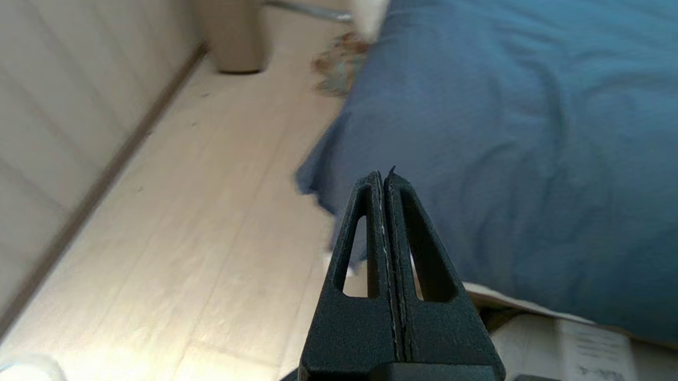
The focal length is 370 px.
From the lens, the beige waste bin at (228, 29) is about 36.8 inches away.
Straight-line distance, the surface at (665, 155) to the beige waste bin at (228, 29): 36.1 inches.
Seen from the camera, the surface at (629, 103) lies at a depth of 13.1 inches.
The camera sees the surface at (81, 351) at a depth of 29.2 inches.
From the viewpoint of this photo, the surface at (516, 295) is 17.9 inches away.
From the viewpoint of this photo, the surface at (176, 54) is 37.9 inches away.
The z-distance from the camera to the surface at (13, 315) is 29.6 inches.
